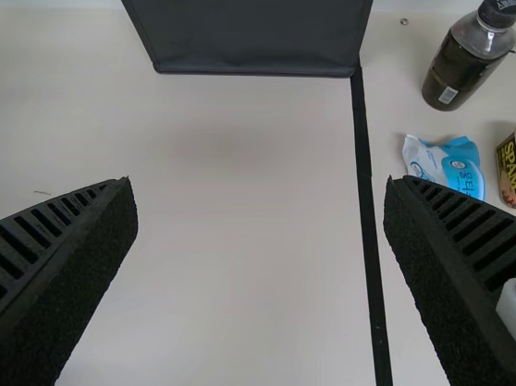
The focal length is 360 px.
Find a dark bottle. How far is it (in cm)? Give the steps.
Location: (466, 63)
Edges: (450, 27), (493, 70)
Apparent span = √((493 - 450)² + (70 - 27)²) = 61 px
True span ≈ 7.2 cm
Depth = focal length × true span / apparent span = 360 × 7.2 / 61 = 42.5 cm
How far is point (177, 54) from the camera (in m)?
0.507
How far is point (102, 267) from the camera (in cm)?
9.1
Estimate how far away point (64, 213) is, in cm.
8.9
